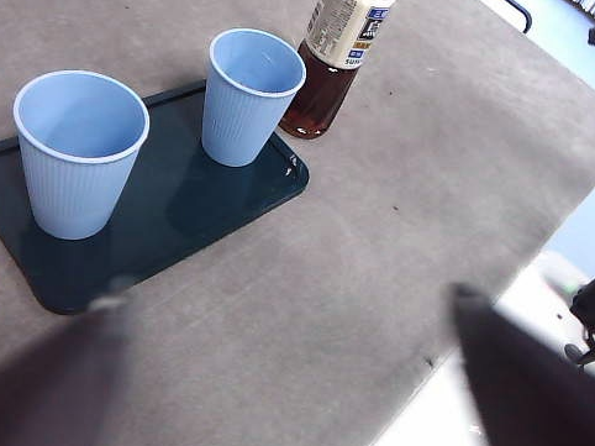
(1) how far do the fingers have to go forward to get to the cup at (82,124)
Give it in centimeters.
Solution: ~29.6 cm
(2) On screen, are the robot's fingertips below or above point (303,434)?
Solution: Above
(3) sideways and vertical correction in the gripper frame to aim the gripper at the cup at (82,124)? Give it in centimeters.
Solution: Left: 15.5 cm / down: 4.5 cm
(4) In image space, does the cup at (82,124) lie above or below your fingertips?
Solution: Above
